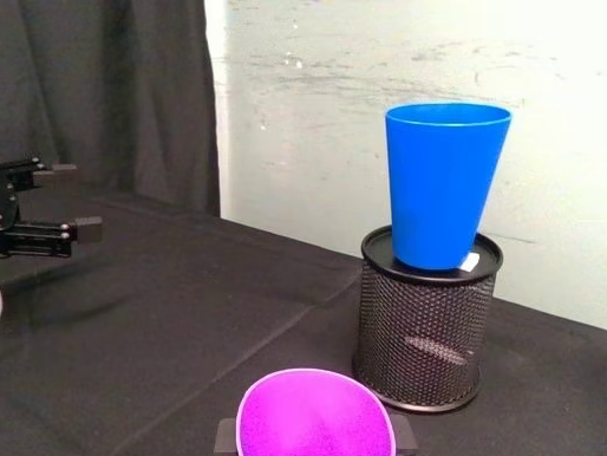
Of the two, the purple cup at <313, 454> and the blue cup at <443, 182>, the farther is the blue cup.
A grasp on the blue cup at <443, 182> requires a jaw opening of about 0.052 m.
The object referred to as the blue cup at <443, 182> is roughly 0.098 m long.
